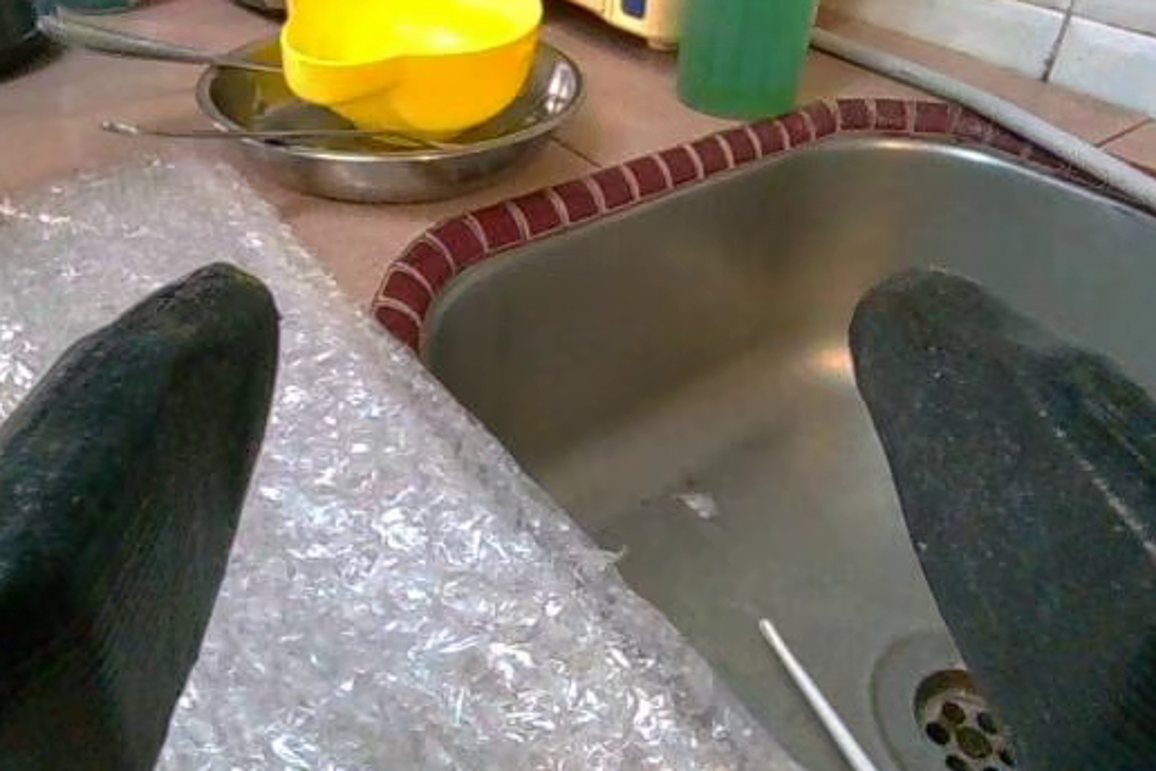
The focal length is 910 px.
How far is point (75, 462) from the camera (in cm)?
6.3
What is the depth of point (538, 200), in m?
0.360
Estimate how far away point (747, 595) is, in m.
0.388
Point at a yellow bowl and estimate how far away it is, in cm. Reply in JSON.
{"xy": [373, 7], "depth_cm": 40.6}
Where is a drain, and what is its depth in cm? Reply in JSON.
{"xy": [955, 718], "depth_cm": 34.2}
